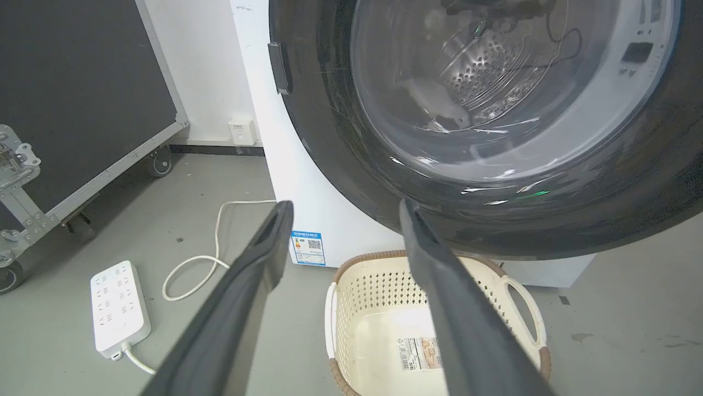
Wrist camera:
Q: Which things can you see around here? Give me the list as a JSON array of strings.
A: ["washing machine", "laundry basket", "power strip", "white cable", "wall socket", "dark panel on wheels", "gripper fingers"]
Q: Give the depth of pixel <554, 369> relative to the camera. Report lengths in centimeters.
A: 46.2 centimetres
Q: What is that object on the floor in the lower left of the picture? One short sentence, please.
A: It is a white power strip with several outlets.
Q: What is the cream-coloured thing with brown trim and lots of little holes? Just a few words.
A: A plastic laundry basket
